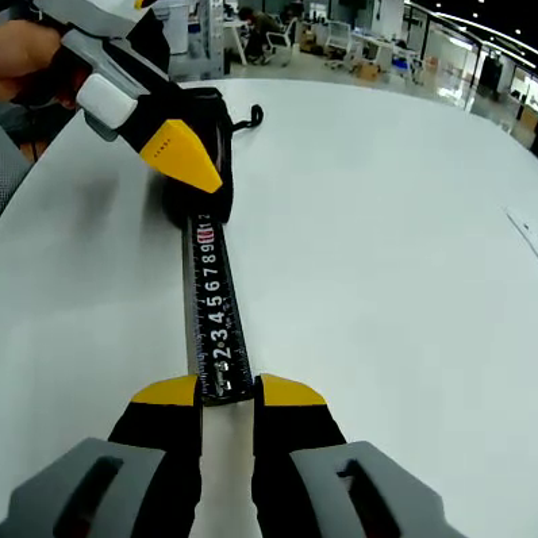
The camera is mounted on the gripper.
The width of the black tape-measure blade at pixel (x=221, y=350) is 1 in.
